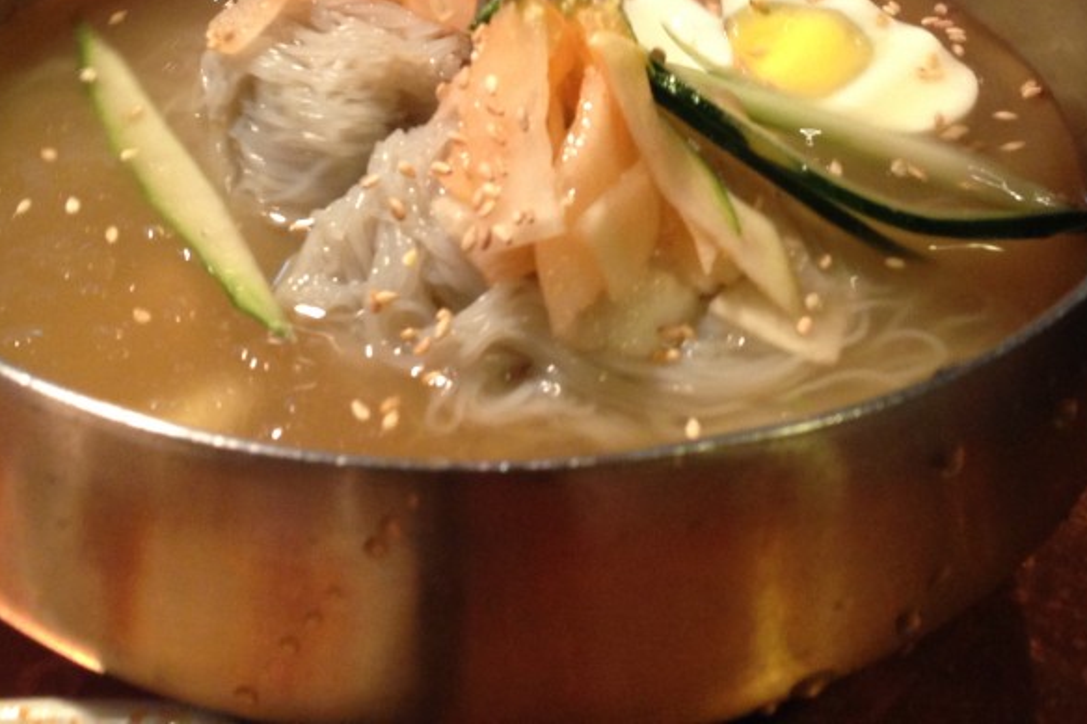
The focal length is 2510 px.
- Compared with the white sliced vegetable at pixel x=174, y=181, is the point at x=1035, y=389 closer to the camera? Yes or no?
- yes
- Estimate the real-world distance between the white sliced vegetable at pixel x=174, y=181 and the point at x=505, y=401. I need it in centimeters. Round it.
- 7 cm
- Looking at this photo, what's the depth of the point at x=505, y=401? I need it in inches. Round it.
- 14 in
